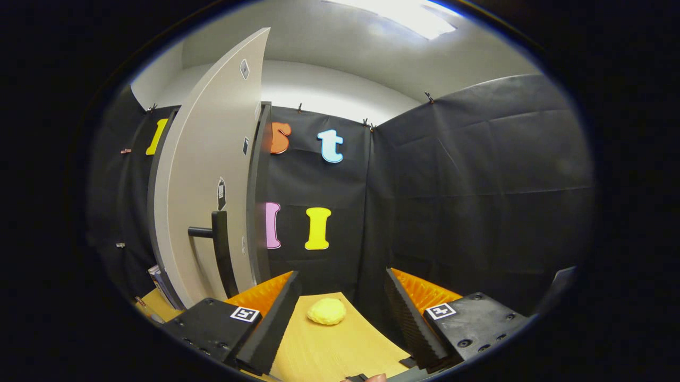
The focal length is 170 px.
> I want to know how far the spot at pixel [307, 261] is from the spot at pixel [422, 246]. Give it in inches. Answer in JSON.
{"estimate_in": 24.7}
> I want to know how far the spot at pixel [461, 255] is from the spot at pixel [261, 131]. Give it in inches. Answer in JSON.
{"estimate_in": 29.8}
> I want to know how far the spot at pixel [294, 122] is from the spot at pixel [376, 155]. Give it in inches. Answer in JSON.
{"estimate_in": 21.7}
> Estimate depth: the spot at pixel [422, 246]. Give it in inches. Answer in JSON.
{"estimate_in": 24.8}
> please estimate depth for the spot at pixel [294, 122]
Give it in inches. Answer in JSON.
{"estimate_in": 35.3}
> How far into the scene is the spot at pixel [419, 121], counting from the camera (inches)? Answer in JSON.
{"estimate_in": 27.2}
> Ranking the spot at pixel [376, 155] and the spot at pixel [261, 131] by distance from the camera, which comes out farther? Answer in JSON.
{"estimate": "spot at pixel [376, 155]"}
